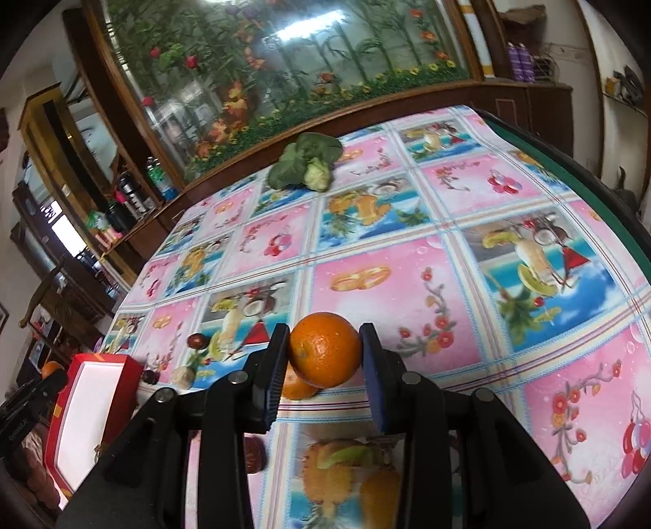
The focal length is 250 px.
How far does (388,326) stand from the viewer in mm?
164

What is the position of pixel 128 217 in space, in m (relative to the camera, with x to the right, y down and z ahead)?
(-1.325, -0.345, 1.310)

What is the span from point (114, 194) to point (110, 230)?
339 millimetres

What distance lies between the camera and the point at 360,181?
0.34 meters

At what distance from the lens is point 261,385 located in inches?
2.76

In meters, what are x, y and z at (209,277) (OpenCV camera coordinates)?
(-0.153, 0.012, 0.315)

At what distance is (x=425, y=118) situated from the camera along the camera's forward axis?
1.241ft

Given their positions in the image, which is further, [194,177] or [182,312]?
[194,177]

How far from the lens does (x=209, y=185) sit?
1.23 metres

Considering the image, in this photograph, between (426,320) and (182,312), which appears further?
(182,312)

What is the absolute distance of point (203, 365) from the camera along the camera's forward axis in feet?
0.67

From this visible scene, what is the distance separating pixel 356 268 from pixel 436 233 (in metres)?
0.08

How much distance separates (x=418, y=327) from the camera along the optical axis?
0.15 m

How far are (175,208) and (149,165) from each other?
0.32 metres

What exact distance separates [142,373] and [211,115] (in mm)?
1259

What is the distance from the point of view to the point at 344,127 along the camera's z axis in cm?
99.7

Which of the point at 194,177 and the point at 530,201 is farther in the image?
the point at 194,177

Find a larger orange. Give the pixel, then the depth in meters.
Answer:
[325,350], 0.100 meters
